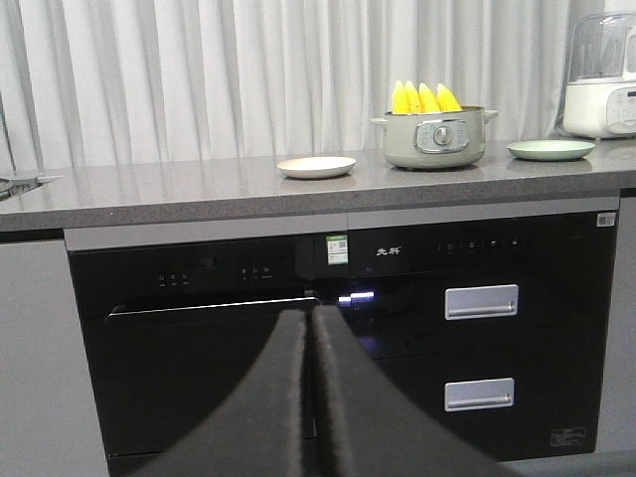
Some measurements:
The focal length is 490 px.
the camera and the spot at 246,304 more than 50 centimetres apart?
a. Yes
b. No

a.

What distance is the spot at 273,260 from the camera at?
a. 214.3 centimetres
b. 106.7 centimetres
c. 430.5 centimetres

b.

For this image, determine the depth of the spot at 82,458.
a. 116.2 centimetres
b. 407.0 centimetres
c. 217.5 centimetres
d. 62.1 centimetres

a.

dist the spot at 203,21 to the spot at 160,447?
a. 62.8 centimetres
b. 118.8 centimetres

b.

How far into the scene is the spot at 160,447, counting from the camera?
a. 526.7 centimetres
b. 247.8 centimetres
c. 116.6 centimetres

c.

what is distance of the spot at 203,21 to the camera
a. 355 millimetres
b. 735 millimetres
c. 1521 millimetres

c.

